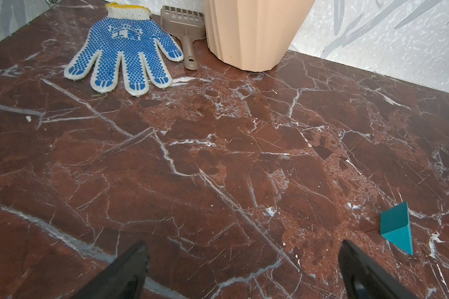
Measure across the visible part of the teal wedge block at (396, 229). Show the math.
True size ≈ 3.2 cm
Edges: (380, 231), (410, 228)
Apparent size = √((410 - 380)² + (231 - 228)²) = 30 px
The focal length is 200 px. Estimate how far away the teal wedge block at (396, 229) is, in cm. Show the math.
Distance from the camera = focal length · true size / apparent size = 200 · 3.2 / 30 = 21.3 cm
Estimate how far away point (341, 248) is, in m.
0.095
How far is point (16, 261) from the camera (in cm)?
14.7
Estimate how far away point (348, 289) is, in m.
0.086
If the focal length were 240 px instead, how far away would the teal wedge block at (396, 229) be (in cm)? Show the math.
Distance from the camera = focal length · true size / apparent size = 240 · 3.2 / 30 = 25.6 cm
